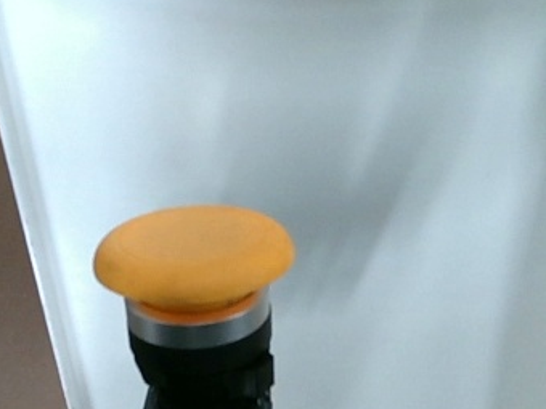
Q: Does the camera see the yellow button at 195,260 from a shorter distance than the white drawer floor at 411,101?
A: Yes
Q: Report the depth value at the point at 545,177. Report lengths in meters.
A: Roughly 0.223 m from the viewpoint.
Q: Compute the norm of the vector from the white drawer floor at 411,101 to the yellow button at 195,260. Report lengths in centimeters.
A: Roughly 11.7 cm.
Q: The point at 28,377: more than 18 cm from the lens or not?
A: Yes
